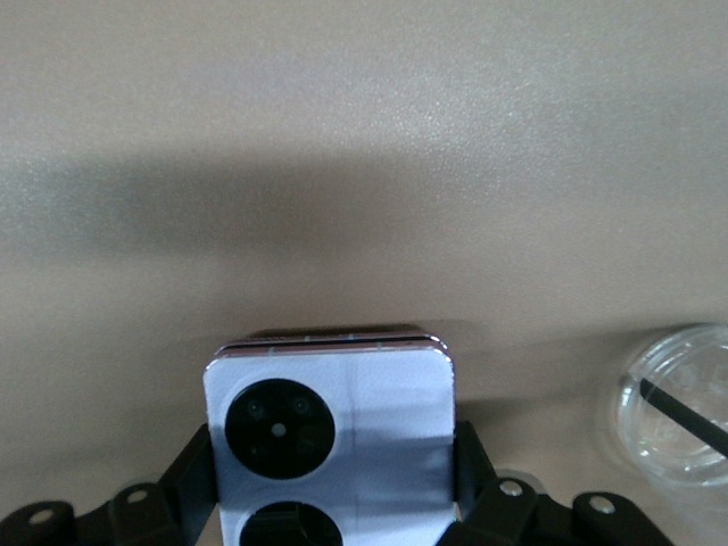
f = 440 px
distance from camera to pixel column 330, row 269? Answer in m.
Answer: 0.142
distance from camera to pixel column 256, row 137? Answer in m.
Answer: 0.132
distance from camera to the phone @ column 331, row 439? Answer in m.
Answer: 0.129
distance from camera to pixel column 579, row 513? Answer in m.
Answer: 0.098
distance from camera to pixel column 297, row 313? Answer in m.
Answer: 0.145
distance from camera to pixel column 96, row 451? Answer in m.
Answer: 0.154
